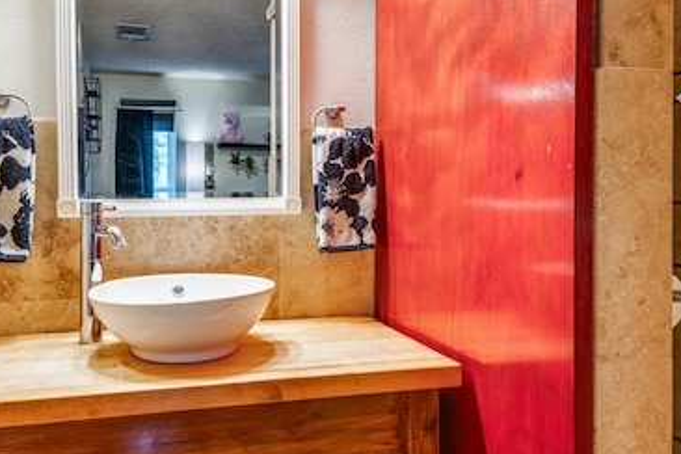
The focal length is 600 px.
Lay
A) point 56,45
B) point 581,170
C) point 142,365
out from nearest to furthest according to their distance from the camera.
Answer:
point 581,170 → point 142,365 → point 56,45

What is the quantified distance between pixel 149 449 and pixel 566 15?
1043mm

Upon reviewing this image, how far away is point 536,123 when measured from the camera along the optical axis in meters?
1.05

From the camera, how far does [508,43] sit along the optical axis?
3.70 ft

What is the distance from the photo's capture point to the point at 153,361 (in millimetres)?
1256

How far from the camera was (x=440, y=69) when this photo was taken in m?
1.39

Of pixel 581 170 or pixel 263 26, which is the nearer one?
pixel 581 170

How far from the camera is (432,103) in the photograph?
1434 mm

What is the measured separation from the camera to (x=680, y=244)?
1837mm

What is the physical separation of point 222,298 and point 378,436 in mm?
435

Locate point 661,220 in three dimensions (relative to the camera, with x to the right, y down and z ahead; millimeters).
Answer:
(522, -10, 984)

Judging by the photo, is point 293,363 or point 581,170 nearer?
point 581,170

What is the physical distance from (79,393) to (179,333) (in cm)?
20

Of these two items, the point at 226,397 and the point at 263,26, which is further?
the point at 263,26

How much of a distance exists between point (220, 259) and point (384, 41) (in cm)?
78

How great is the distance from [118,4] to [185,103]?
0.31 meters

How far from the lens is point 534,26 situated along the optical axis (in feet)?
3.44

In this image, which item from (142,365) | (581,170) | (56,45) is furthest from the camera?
(56,45)

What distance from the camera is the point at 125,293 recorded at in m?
1.47

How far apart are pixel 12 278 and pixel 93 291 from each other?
35 centimetres

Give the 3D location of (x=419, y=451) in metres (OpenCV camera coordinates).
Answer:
(0.16, 0.47, 1.25)

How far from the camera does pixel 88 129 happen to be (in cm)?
159

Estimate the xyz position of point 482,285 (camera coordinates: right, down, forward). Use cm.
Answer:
(29, 12, 123)
